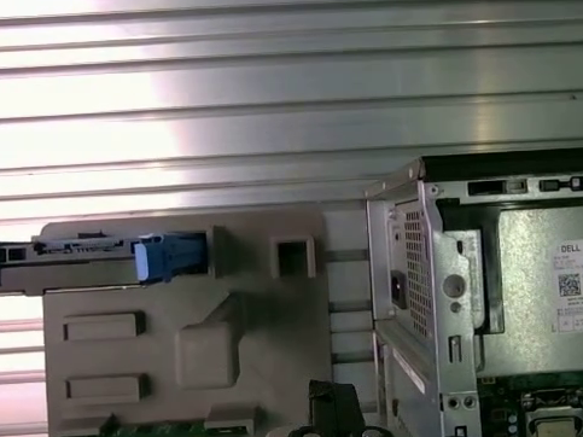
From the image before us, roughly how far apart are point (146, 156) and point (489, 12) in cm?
30.0

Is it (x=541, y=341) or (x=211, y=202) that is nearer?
(x=541, y=341)

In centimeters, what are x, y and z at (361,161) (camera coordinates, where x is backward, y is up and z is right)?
(-37.8, 4.6, 5.6)

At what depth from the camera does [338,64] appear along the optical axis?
380 mm

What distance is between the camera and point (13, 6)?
383 mm

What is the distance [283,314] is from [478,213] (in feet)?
0.66

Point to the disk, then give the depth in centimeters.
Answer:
[99, 262], 22.1 centimeters

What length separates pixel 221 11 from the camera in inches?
15.02

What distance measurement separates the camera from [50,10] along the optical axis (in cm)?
38.2

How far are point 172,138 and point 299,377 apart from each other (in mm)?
211

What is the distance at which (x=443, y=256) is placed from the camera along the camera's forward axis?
202 millimetres

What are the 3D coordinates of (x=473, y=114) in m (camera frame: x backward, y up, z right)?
(-0.378, 0.084, 0.147)

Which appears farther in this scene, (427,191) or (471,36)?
(471,36)

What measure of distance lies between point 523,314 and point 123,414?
298 millimetres

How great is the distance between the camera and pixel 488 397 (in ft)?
1.15

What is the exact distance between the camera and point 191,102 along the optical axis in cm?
38.0

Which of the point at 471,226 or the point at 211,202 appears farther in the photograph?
the point at 211,202

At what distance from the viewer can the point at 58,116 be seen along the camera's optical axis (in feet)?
1.25

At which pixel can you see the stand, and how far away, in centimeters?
[196, 341], 23.0 centimeters
